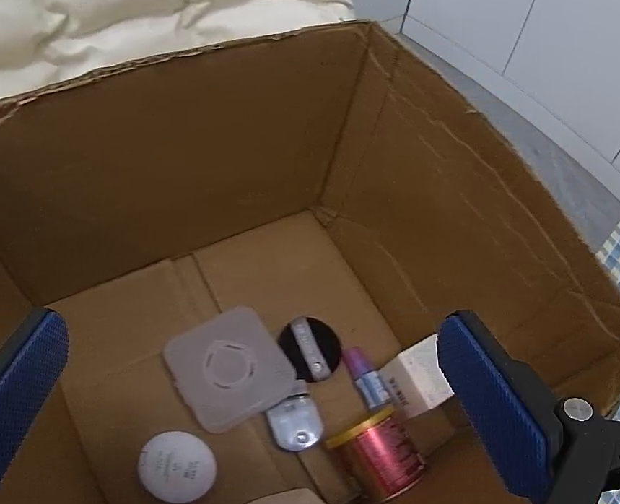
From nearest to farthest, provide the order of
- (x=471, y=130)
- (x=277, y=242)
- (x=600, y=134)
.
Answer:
(x=471, y=130), (x=277, y=242), (x=600, y=134)

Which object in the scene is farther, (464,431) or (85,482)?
(464,431)

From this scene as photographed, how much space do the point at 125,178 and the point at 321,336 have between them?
20.1cm

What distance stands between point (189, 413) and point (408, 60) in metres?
0.300

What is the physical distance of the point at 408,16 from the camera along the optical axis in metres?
1.426

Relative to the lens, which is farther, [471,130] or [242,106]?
[242,106]

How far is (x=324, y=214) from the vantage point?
43.3 cm

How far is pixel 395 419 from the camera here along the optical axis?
303mm

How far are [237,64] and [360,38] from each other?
94 millimetres

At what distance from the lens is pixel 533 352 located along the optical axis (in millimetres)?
264

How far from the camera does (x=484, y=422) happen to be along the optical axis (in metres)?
0.089

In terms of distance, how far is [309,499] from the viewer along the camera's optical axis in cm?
27.7

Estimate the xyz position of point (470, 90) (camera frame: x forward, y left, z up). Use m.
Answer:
(1.343, -0.553, 0.515)

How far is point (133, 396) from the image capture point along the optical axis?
318mm

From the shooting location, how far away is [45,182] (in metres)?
0.231

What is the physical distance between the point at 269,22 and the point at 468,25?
45.12 inches

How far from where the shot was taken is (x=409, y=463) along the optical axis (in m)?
0.285

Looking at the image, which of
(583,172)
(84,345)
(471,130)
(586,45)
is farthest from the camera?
(583,172)

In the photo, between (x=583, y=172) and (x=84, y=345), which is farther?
(x=583, y=172)

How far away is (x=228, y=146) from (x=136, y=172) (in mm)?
68

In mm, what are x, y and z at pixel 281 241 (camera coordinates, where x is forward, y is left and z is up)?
(421, 27, 10)

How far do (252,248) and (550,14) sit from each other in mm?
1209

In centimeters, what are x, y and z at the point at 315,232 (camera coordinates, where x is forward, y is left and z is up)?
(43.5, -0.6, 1.9)
